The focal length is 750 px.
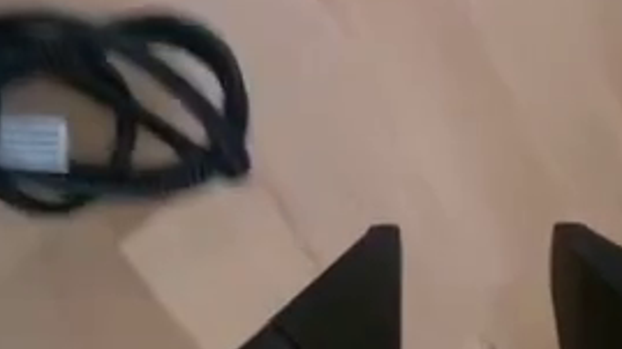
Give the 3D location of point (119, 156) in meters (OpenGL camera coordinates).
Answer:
(-0.049, 0.005, -0.198)

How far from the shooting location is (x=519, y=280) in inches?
10.52

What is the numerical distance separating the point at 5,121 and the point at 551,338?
0.20m

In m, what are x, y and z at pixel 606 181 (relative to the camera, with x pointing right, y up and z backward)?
(0.116, -0.003, -0.279)

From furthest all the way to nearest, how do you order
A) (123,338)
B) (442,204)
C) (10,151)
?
(442,204), (123,338), (10,151)

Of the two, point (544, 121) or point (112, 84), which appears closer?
point (112, 84)

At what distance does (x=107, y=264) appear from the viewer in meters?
0.21

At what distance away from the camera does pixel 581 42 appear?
0.862 ft

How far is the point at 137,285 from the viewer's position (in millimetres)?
210

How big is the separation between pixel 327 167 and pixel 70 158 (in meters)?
0.07

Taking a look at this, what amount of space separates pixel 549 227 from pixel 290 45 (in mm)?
123

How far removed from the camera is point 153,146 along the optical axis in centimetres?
20.5

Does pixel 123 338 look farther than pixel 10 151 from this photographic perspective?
Yes

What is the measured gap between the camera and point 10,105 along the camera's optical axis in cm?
18.9

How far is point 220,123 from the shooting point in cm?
19.1

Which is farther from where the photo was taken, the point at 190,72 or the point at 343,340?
the point at 190,72

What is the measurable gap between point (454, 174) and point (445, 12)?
0.05 metres

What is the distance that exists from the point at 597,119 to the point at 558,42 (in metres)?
0.04

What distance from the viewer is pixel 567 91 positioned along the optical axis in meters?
0.26

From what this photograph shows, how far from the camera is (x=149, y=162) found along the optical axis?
0.671 ft

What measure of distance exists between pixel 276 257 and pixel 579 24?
139mm

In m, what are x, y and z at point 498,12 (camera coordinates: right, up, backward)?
(0.064, 0.056, -0.246)

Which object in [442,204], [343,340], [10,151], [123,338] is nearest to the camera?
[343,340]
